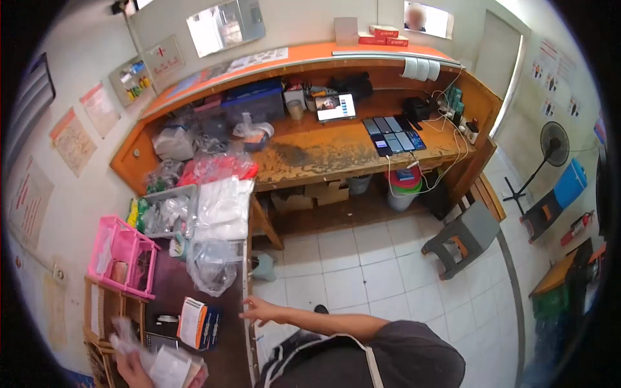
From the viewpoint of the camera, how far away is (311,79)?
4.099 ft

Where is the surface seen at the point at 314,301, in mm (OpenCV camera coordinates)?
(37, 839, 1349)

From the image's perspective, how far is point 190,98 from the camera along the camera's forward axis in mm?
877

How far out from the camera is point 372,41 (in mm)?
986

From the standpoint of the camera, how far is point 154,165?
1044 millimetres

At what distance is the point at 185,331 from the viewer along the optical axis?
46.2 cm

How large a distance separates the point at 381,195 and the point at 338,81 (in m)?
0.988

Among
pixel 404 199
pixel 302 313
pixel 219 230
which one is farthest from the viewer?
pixel 404 199

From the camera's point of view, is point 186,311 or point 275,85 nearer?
point 186,311

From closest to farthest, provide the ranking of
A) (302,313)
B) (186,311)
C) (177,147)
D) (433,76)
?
(302,313), (186,311), (433,76), (177,147)

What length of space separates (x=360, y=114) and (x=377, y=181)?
627 millimetres

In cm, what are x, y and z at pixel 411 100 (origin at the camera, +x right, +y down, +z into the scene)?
(71.9, -64.5, 117.3)

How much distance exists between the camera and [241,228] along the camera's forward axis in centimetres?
79.2

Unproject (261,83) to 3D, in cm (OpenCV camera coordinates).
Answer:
(-30.9, -68.1, 109.9)

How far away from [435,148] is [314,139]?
73.1cm

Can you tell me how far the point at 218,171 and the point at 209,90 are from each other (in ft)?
1.514

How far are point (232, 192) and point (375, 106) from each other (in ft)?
3.487

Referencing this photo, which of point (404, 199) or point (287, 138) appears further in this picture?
point (404, 199)

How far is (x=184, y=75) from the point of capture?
1.116 m

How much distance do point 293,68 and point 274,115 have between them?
41.9cm

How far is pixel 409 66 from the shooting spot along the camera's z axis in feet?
2.811

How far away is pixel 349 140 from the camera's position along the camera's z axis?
109.4cm

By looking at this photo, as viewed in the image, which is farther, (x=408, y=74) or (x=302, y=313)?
(x=408, y=74)
